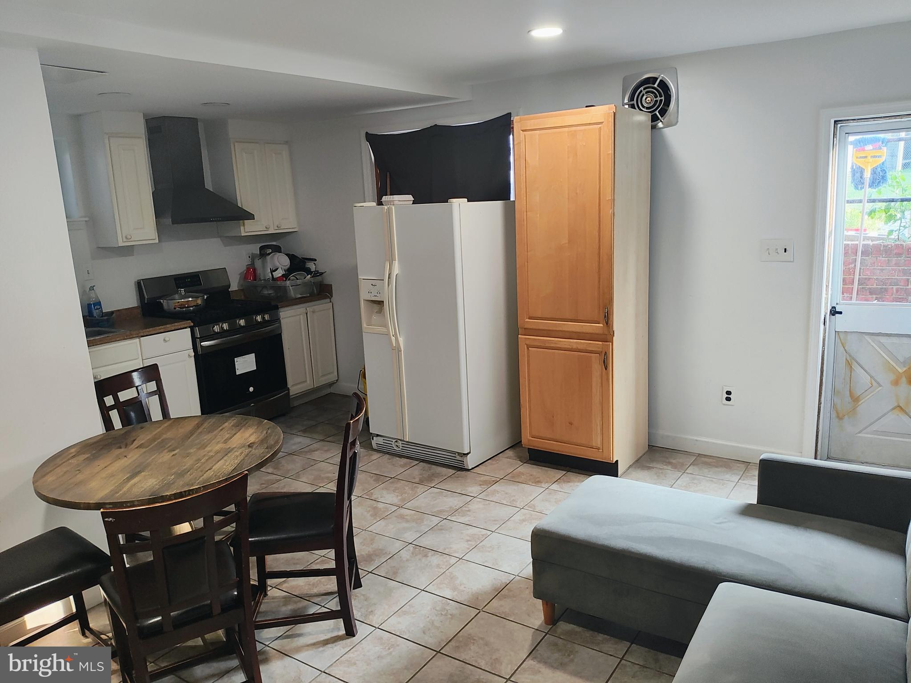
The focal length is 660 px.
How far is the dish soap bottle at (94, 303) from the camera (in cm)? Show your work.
Opposite edges: (91, 285), (96, 318)
Physical size ≈ 24.7 cm
Size in the image = sqrt((96 - 91)^2 + (318 - 285)^2) = 33 px
Depth = focal length * physical size / size in the image = 660 * 24.7 / 33 = 494.0 cm
